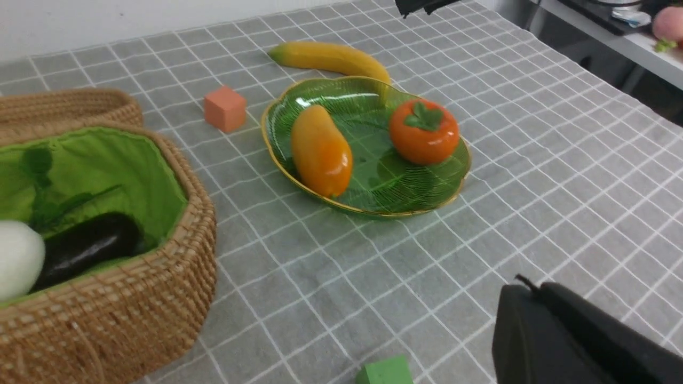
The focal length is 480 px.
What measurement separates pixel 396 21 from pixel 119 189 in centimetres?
72.8

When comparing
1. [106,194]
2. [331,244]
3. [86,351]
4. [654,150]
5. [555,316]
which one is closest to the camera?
[555,316]

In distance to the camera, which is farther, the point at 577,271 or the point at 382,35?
the point at 382,35

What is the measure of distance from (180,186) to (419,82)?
1.801 feet

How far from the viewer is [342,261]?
0.512 metres

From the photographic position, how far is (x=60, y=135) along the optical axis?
37.9 centimetres

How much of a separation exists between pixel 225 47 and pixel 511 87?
50.3cm

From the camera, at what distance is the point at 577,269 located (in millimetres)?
567

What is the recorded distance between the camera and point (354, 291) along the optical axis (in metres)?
0.487

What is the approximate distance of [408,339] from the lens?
0.458 meters

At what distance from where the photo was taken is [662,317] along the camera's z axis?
53.8cm

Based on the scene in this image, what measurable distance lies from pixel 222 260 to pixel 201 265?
120 mm

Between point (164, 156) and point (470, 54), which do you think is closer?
point (164, 156)

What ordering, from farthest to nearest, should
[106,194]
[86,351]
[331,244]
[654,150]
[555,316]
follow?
[654,150], [331,244], [106,194], [86,351], [555,316]

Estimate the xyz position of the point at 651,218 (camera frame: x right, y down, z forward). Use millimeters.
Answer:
(421, 28, 665)

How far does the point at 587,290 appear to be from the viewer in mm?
546

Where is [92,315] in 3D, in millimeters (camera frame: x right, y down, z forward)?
(-154, 72, 295)

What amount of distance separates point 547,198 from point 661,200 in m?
0.190

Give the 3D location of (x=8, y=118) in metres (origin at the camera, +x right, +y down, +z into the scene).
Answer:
(-0.346, -0.082, 0.497)

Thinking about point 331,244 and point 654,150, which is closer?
point 331,244

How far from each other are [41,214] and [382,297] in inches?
12.40

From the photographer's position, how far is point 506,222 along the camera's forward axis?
60.5 cm

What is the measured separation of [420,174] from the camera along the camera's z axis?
61.5 centimetres
